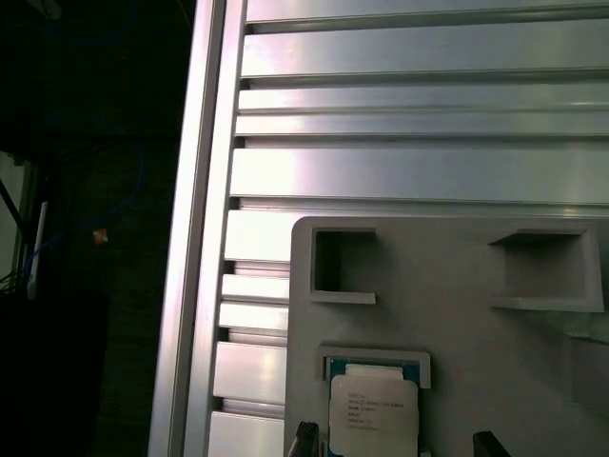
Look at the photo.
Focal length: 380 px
depth from camera for the surface at (x=432, y=437) Approximately 19.8 centimeters.
depth from camera for the surface at (x=83, y=49) Approximately 120.2 centimeters.
depth from camera for the surface at (x=377, y=93) Approximately 22.1 centimeters.
